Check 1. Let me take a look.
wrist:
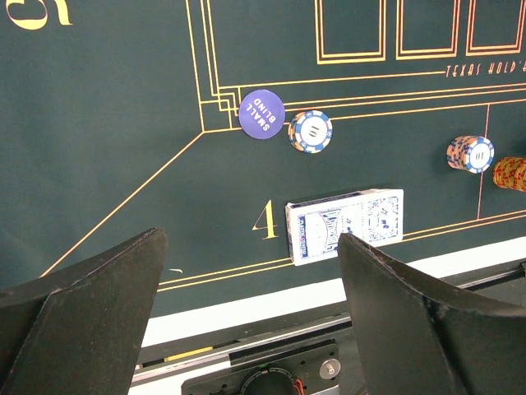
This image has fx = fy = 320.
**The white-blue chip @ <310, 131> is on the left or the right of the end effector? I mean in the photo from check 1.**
right

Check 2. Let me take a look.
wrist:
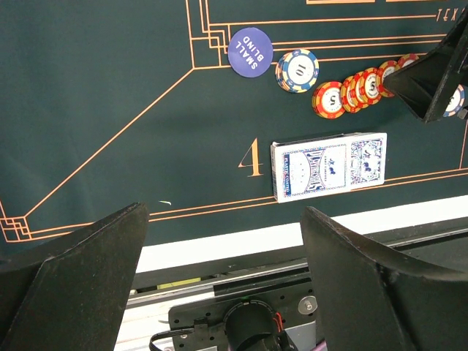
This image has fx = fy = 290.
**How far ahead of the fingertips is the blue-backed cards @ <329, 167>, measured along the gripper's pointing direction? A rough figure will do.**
0.14 m

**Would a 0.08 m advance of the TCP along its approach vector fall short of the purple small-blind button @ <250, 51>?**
yes

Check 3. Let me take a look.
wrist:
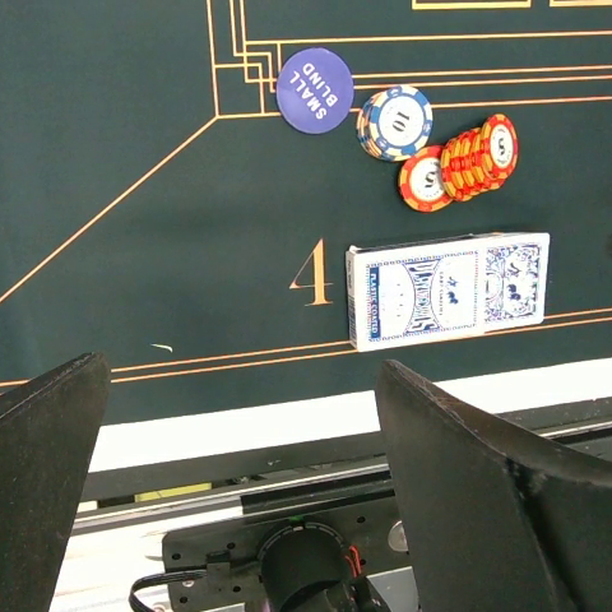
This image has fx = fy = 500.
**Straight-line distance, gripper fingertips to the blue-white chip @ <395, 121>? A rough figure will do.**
0.22 m

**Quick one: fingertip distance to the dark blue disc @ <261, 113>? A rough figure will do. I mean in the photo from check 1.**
0.20 m

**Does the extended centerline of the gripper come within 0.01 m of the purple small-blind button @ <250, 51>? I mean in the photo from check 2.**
no

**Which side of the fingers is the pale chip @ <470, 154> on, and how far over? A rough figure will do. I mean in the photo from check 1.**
right 0.24 m

